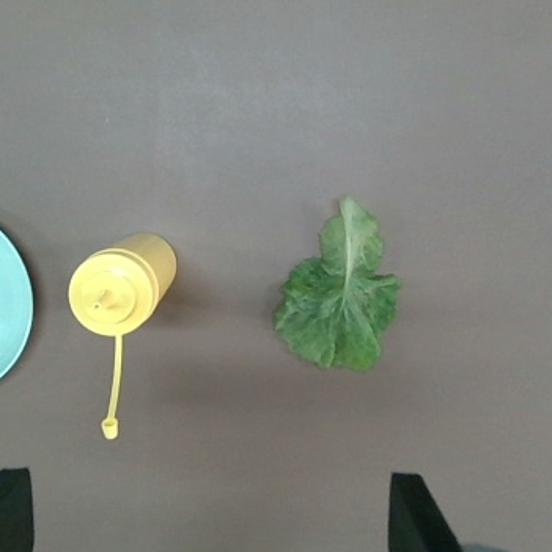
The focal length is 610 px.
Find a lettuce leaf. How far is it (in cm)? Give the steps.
Pixel: (335, 312)
Endpoints: (304, 358), (383, 244)
Size in the image = sqrt((383 - 304)^2 + (358 - 244)^2) = 139 px
Real size ≈ 13.6 cm
Distance from the camera = focal length * real size / size in the image = 610 * 13.6 / 139 = 59.7 cm
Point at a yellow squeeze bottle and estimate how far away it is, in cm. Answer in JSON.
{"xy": [118, 287], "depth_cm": 43.3}
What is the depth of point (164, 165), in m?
0.590
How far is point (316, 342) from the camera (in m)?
0.601
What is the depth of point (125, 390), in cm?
62.0
